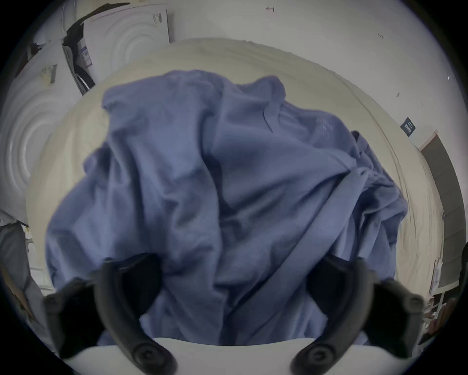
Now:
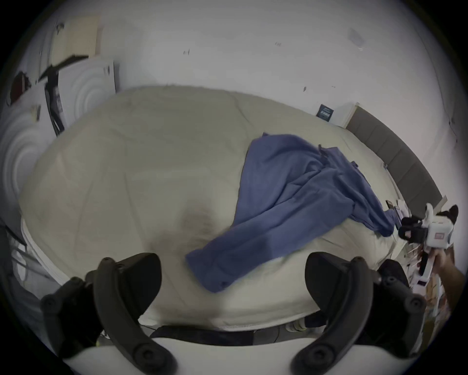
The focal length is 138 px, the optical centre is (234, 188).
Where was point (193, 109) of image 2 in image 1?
[314, 84]
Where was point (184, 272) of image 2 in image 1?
out of view
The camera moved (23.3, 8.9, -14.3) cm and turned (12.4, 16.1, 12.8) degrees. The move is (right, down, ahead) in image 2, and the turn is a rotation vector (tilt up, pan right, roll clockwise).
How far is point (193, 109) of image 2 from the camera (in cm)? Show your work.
Same point in image 1: (314, 84)
Lens distortion: too large to triangulate
Depth ≈ 49.3 cm
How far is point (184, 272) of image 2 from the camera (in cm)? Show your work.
Same point in image 1: out of view, so can't triangulate
Depth ≈ 15.6 cm
